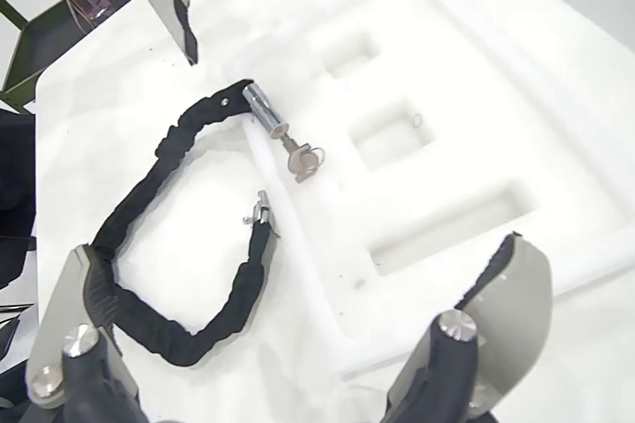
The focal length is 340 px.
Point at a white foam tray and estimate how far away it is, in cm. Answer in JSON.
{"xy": [451, 144], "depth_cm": 23.1}
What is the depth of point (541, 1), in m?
0.267
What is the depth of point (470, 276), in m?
0.195
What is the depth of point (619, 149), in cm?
20.5
